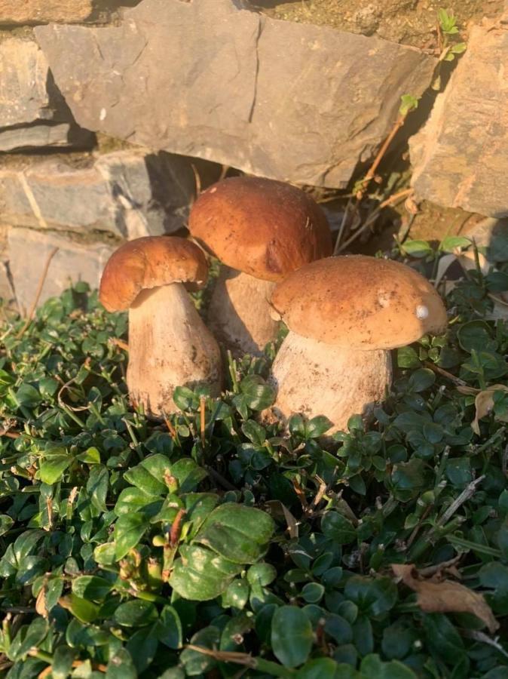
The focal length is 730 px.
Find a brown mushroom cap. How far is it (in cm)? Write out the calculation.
Position in the image: (359, 303)
Edge pixels: (271, 296), (445, 309)
Size in pixels = sqrt((445 - 271)^2 + (309 - 296)^2) = 174 px
Physical size ≈ 10.0 cm
Distance = focal length * physical size / size in pixels = 730 * 10.0 / 174 = 42.0 cm
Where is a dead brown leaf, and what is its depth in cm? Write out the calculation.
Position in the image: (445, 595)
Edge pixels: (392, 569), (498, 622)
Size in pixels = sqrt((498 - 392)^2 + (622 - 569)^2) = 119 px
Physical size ≈ 5.7 cm
Distance = focal length * physical size / size in pixels = 730 * 5.7 / 119 = 35.0 cm
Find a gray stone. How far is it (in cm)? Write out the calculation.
Position in the image: (60, 264)
Edge pixels: (9, 266), (109, 256)
Size in pixels = sqrt((109 - 9)^2 + (266 - 256)^2) = 100 px
Physical size ≈ 9.1 cm
Distance = focal length * physical size / size in pixels = 730 * 9.1 / 100 = 66.4 cm
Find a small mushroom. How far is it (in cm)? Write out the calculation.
Position in the image: (161, 319)
Edge pixels: (148, 238), (176, 408)
Size in pixels = sqrt((176 - 148)^2 + (408 - 238)^2) = 172 px
Physical size ≈ 11.9 cm
Distance = focal length * physical size / size in pixels = 730 * 11.9 / 172 = 50.5 cm
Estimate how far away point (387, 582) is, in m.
0.355
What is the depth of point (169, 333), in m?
0.505
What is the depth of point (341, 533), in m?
0.393
